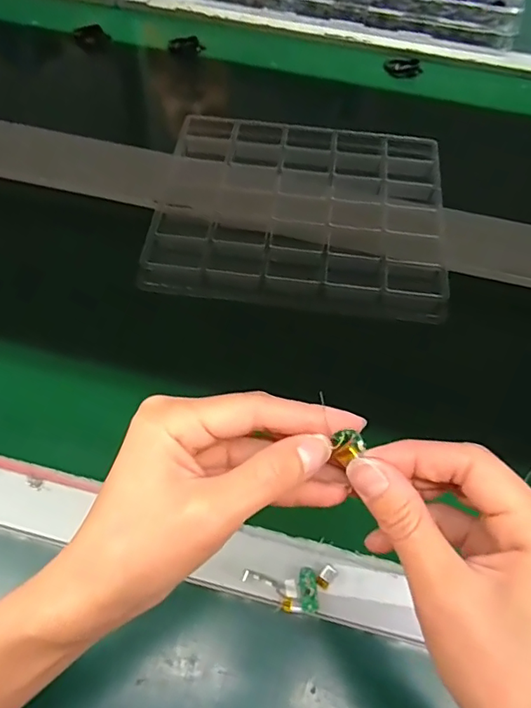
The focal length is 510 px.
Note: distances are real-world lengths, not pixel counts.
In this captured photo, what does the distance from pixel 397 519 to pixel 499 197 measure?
108.1 centimetres

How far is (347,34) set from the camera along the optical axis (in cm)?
73.0

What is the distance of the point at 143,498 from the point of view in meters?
0.192

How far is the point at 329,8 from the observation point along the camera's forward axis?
2.386 feet

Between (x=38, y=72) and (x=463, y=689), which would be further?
(x=38, y=72)

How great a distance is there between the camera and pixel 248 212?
516mm

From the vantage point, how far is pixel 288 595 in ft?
1.166

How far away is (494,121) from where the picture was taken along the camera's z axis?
1000 millimetres

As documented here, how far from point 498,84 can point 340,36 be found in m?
0.229

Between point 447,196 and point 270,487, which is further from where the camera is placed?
point 447,196

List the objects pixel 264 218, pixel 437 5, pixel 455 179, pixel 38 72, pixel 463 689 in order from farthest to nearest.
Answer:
pixel 455 179 → pixel 38 72 → pixel 437 5 → pixel 264 218 → pixel 463 689

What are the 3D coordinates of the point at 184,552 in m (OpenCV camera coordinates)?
(-0.030, 0.073, 0.186)

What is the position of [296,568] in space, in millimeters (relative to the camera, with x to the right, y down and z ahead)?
(22, 155, 366)

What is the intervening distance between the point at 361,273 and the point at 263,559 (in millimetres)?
270

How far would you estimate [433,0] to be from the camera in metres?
0.717

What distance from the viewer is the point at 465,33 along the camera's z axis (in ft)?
2.347

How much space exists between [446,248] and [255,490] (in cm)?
38.4

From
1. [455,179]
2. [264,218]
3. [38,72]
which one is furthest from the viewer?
[455,179]

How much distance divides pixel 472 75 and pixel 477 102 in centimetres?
3.5

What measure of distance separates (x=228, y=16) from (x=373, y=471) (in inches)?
30.63

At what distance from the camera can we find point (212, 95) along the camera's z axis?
122.2 centimetres

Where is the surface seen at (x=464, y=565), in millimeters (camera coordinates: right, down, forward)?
(73, 78, 187)

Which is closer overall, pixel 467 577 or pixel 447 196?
pixel 467 577
